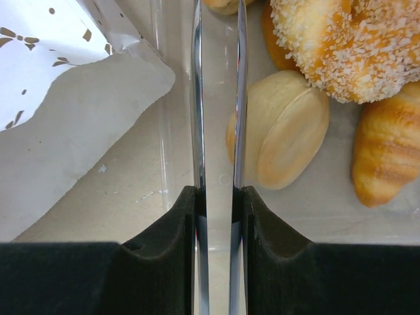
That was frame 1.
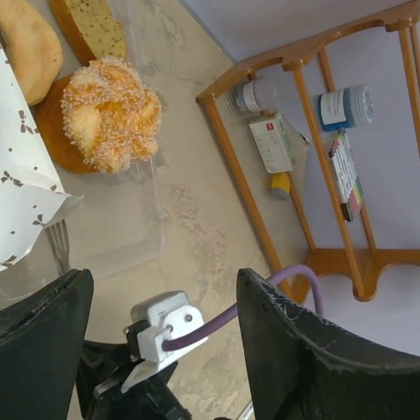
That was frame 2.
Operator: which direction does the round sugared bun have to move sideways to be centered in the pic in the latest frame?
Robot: Right.
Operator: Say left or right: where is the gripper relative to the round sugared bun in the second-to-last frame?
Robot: Left.
